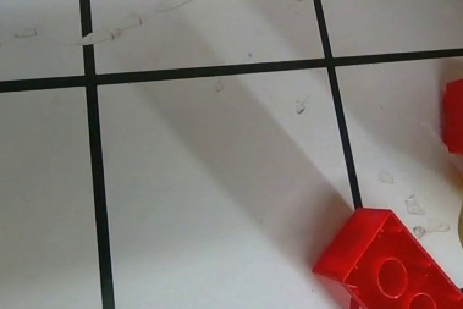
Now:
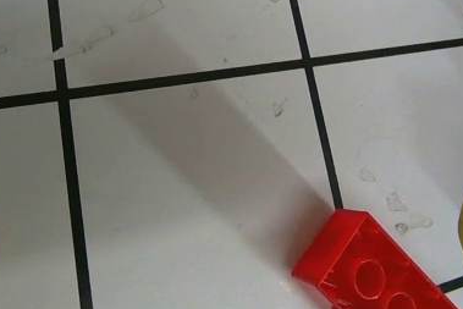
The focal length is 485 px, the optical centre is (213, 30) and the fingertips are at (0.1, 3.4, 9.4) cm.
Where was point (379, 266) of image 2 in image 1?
[401, 265]
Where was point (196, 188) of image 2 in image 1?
[220, 181]
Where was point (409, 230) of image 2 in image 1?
[426, 234]
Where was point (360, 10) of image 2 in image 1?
[381, 14]
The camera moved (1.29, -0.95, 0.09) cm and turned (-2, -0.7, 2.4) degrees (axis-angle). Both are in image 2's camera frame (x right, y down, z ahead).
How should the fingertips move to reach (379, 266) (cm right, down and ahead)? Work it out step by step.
Match in image 1: (401, 265)
Lens distortion: small
Corrected for the turn = (401, 265) rotated by (2, 0.7, -2.4) degrees = (414, 237)
Disparity in x = 414 - 379 = 35 px
Pixels from centre = 414 - 213 = 201 px
Depth = (focal length * move right - pixels from centre * move ahead) / disparity = (485 * 1.29 - 201 * 0.09) / 35 = (625.65 - 18.09) / 35 = 607.56 / 35 = 17.4 cm
Right of the camera = (x - centre x) * depth / focal length = (379 - 213) * 17.4 / 485 = 6.0 cm
Down from the camera = (y - centre y) * depth / focal length = (266 - 30) * 17.4 / 485 = 8.5 cm
From the fingertips = (right, down, depth) - fingertips = (6.0, 8.5, 17.4) - (0.1, 3.4, 9.4) = (5.9, 5.1, 8.0) cm
Between the fingers? no
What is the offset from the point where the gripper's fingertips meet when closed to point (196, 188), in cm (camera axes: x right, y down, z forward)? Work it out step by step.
Match in image 1: (220, 181)
Lens distortion: small
Corrected for the turn = (220, 181) rotated by (2, 0.7, -2.4) degrees = (232, 162)
Disparity in x = 232 - 196 = 36 px
Pixels from centre = 232 - 213 = 19 px
Depth = (focal length * move right - pixels from centre * move ahead) / disparity = (485 * 1.29 - 19 * 0.09) / 36 = (625.65 - 1.71) / 36 = 623.94 / 36 = 17.3 cm
Right of the camera = (x - centre x) * depth / focal length = (196 - 213) * 17.3 / 485 = -0.6 cm
Down from the camera = (y - centre y) * depth / focal length = (188 - 30) * 17.3 / 485 = 5.6 cm
From the fingertips = (right, down, depth) - fingertips = (-0.6, 5.6, 17.3) - (0.1, 3.4, 9.4) = (-0.7, 2.2, 7.9) cm
Between the fingers? no
